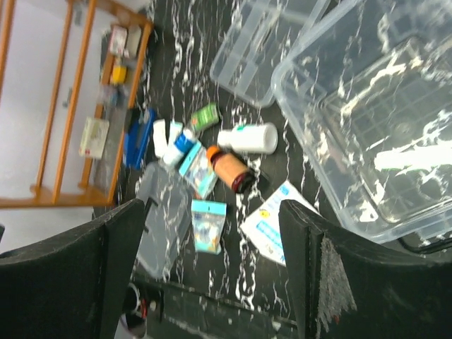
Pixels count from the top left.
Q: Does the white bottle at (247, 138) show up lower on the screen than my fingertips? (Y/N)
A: N
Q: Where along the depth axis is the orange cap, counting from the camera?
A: Around 49.5 cm
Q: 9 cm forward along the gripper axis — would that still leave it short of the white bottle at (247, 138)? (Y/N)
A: Y
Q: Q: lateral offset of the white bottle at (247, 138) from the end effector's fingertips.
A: 4.5 cm to the right
